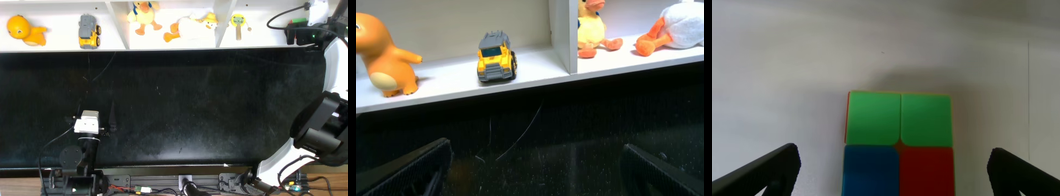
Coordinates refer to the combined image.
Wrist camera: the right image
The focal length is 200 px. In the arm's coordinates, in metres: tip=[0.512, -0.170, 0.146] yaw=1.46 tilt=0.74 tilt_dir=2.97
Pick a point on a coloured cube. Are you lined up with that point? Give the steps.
Coloured cube: at (896, 123)
Spot straight below the gripper: (894, 149)
Error right in the image ≈ 0.000 m
Error up in the image ≈ 0.012 m
Image right, in the arm's axes = (cos(yaw), sin(yaw)) = (cos(1.46), sin(1.46)) = (0.111, 0.994)
Image up, in the arm's axes = (-sin(yaw), cos(yaw)) = (-0.994, 0.111)
Move = error right · image right + error up · image up = 0.000 · (0.111, 0.994) + 0.012 · (-0.994, 0.111) = (-0.012, 0.001) m
New position = tip + move = (0.512, -0.170) + (-0.012, 0.001) = (0.500, -0.169) m
Length of the move = √((-0.012)² + 0.001²) = 0.012 m
Lined up (within 0.02 m)? 0.012 < 0.02, so yes
